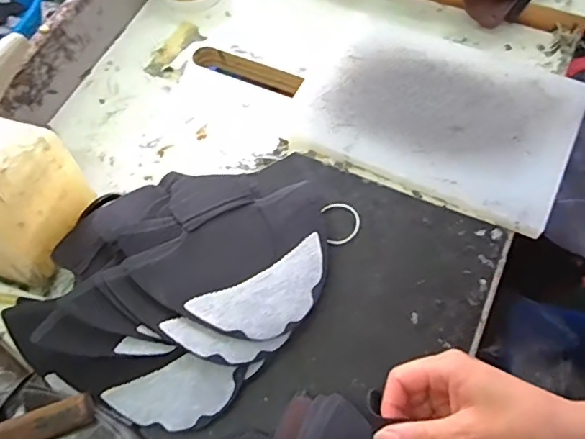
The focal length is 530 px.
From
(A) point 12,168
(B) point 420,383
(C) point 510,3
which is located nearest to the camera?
(B) point 420,383

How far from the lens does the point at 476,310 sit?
486 mm

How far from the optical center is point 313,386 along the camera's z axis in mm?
466

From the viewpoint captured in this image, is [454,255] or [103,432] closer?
[103,432]

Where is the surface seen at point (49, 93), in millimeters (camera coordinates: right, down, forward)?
(-280, -146, 615)

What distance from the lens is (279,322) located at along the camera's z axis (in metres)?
0.471

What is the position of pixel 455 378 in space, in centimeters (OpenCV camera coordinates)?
(10.3, 10.0, 33.6)

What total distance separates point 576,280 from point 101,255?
2.189 ft

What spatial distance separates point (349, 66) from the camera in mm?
605

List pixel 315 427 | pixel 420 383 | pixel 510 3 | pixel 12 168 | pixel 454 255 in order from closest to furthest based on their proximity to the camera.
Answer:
pixel 420 383 < pixel 315 427 < pixel 12 168 < pixel 454 255 < pixel 510 3

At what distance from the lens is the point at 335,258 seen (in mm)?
512

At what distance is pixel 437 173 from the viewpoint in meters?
0.544

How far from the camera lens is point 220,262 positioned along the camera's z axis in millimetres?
494

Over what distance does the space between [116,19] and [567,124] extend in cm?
54.4

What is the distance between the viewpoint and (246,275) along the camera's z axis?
1.622 ft

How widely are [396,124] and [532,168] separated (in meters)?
0.144

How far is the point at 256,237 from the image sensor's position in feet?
1.675

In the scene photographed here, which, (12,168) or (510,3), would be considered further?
(510,3)

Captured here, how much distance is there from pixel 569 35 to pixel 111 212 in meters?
0.550

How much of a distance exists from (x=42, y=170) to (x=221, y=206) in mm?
165

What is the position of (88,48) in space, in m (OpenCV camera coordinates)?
(-0.246, -0.207, 0.644)

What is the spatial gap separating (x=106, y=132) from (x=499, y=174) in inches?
17.14

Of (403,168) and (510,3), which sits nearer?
(403,168)
